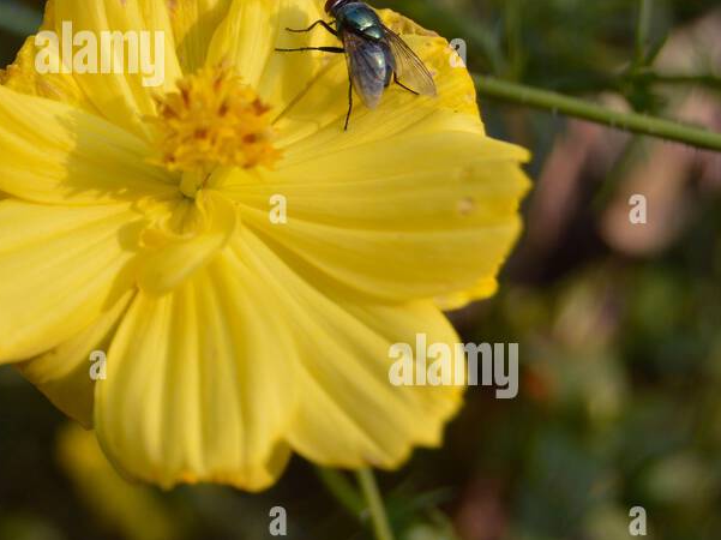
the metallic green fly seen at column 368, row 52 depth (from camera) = 164 millimetres
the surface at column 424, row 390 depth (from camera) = 149 millimetres
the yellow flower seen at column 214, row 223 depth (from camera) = 164 millimetres
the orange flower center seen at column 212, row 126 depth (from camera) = 163 millimetres
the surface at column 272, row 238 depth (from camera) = 165 millimetres
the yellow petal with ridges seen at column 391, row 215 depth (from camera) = 158 millimetres
